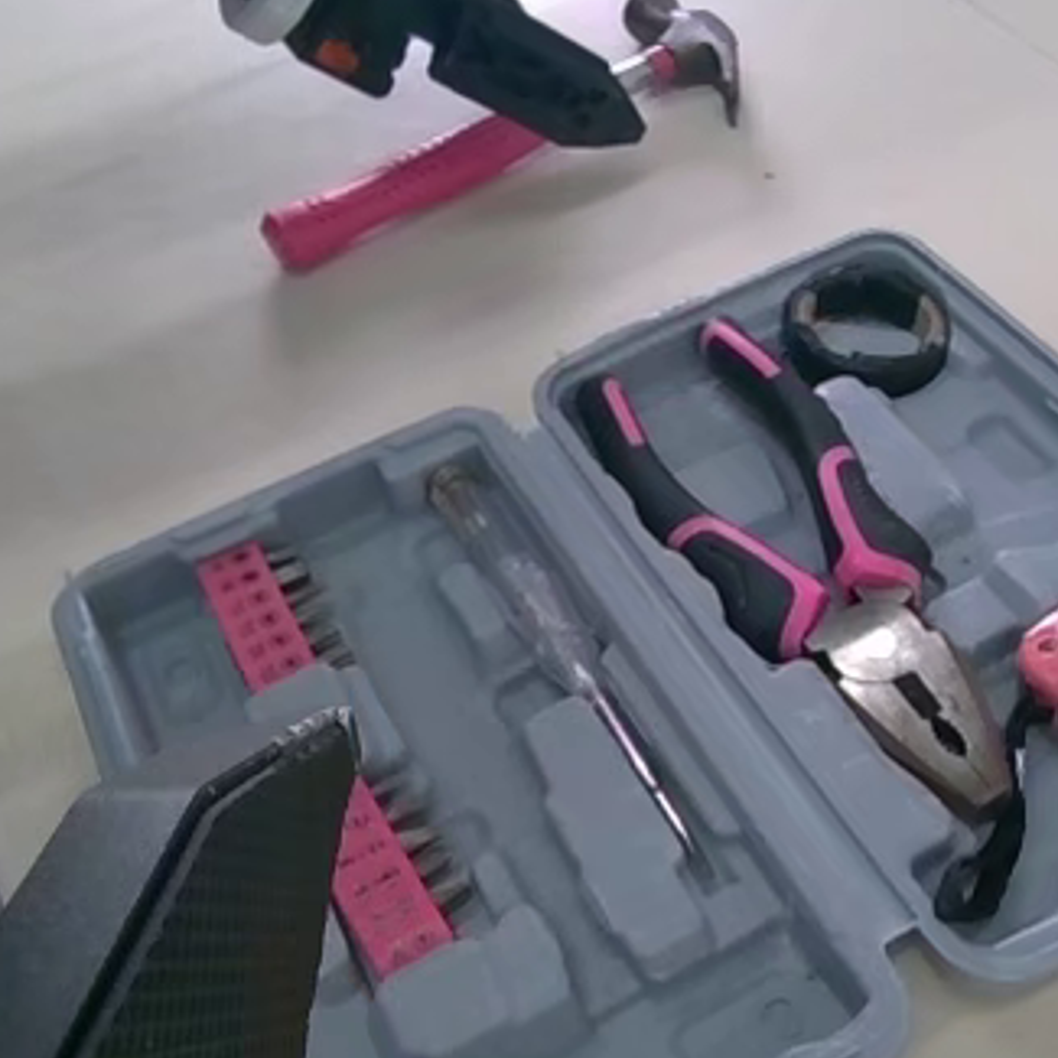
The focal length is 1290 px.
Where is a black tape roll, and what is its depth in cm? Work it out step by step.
Position in the image: (867, 323)
Opposite edges: (784, 313), (948, 339)
Span in pixels = √((948 - 784)² + (339 - 313)²) = 166 px
Real span ≈ 4.5 cm
Distance from the camera = focal length · real span / span in pixels = 1290 · 4.5 / 166 = 35.0 cm
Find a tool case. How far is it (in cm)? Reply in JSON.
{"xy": [636, 1023], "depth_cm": 24.5}
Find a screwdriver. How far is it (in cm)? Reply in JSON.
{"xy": [564, 642], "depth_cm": 29.3}
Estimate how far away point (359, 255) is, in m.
0.418
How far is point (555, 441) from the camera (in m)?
0.331
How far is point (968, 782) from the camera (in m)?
0.261
